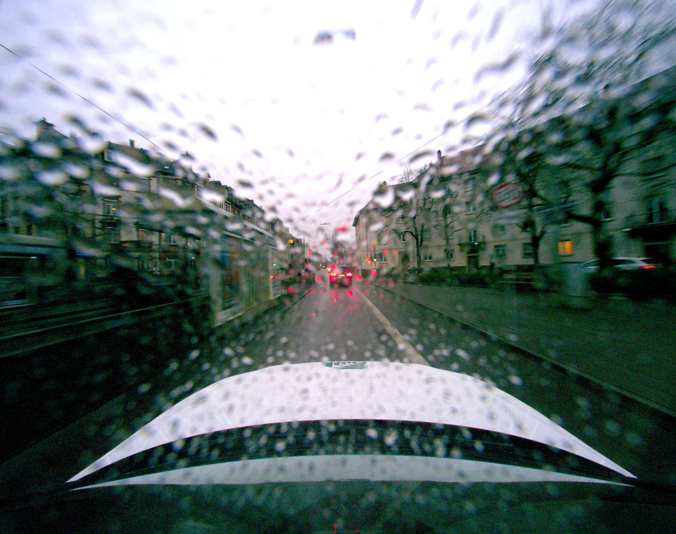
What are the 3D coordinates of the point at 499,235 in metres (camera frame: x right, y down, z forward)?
(19.24, -3.71, 31.14)

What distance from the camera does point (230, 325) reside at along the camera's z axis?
557cm

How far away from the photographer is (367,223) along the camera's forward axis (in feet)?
134

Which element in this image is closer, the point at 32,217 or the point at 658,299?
the point at 658,299

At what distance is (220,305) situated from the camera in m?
4.89

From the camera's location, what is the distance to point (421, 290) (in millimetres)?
14138

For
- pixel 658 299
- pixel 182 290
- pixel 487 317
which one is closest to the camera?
pixel 182 290

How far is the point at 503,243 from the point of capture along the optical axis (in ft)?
101

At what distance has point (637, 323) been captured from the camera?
5302mm

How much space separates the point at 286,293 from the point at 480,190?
8740mm

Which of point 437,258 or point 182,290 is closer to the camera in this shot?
point 182,290

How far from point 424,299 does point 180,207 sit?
903cm

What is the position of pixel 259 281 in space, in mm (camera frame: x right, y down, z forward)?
(-2662, 513, 8121)

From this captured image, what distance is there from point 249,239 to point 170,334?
3933 mm

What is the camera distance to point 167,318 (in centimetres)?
349

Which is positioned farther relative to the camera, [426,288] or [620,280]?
[426,288]

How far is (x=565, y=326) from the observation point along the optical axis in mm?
5329

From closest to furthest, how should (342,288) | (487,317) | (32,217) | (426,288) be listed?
1. (487,317)
2. (426,288)
3. (342,288)
4. (32,217)

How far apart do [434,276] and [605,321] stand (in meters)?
12.0

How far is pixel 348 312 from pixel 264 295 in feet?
9.13

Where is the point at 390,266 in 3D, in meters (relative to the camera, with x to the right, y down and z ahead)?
(7.52, 0.14, 39.54)

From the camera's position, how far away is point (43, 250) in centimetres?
923

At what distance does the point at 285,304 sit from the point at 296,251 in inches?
190
